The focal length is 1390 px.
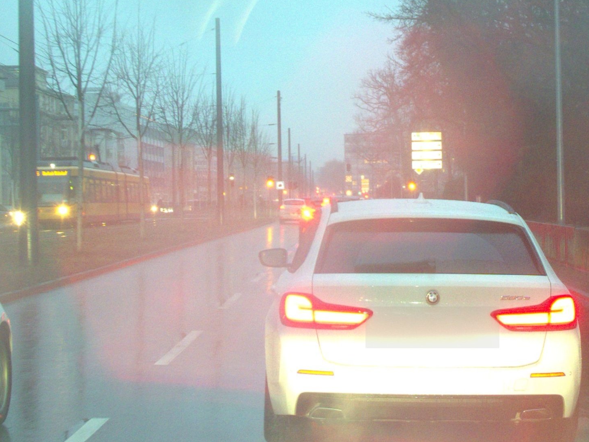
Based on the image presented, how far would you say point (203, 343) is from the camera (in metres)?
7.08

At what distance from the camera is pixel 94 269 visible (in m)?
26.1

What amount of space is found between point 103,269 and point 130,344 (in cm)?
1891

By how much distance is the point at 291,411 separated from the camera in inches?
280

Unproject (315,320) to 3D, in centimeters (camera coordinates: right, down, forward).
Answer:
(11, 51, 716)

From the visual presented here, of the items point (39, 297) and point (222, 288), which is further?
point (39, 297)

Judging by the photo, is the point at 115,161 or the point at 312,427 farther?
the point at 115,161

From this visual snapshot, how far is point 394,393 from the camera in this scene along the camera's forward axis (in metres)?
7.05

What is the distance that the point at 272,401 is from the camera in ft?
23.3

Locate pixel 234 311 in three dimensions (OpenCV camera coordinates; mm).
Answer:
(-307, 460, 7076)

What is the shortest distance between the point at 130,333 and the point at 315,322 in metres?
0.94

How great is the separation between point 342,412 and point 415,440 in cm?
40

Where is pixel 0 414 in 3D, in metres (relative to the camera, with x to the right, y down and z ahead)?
(-1.84, 1.20, 8.71)

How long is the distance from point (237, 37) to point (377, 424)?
1042 centimetres

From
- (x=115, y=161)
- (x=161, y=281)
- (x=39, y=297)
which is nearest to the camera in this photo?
(x=161, y=281)

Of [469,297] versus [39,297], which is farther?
[39,297]

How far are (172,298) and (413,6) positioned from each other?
10206 millimetres

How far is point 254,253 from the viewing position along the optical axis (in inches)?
283

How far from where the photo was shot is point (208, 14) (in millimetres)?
16837

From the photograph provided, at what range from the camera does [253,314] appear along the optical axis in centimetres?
717

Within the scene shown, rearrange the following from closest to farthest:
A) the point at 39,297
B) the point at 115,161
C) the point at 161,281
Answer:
the point at 161,281 < the point at 115,161 < the point at 39,297

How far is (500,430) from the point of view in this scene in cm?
703

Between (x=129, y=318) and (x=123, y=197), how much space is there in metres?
10.2
